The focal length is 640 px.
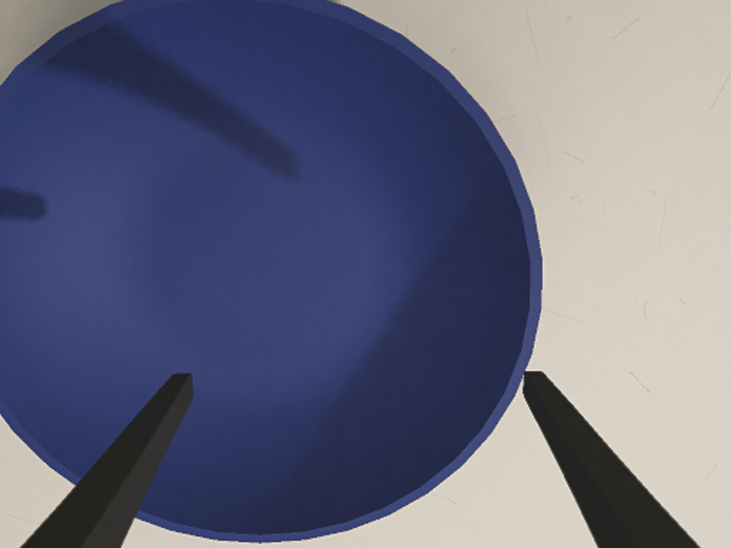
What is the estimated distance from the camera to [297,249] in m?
0.184

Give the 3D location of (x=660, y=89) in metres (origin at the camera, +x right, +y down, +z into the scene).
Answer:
(0.080, -0.050, 0.174)

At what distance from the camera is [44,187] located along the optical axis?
163 mm

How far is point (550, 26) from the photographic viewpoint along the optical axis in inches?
6.62

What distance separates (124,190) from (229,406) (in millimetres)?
71

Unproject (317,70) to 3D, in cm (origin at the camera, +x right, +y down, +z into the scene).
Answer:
(-1.2, -4.9, 15.5)

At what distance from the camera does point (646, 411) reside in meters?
0.208

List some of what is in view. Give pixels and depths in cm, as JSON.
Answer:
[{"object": "bowl", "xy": [260, 260], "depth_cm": 18.5}]

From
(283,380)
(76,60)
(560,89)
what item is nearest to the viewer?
(76,60)

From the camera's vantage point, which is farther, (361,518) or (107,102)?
(361,518)

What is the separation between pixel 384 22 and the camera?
0.167 m

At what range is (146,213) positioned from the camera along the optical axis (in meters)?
0.179

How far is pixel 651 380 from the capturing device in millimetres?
204

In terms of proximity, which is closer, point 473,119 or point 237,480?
point 473,119

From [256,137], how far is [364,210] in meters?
0.036

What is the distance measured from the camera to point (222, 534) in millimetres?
182

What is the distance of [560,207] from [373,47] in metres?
0.076

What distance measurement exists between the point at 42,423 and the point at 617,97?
0.587 ft
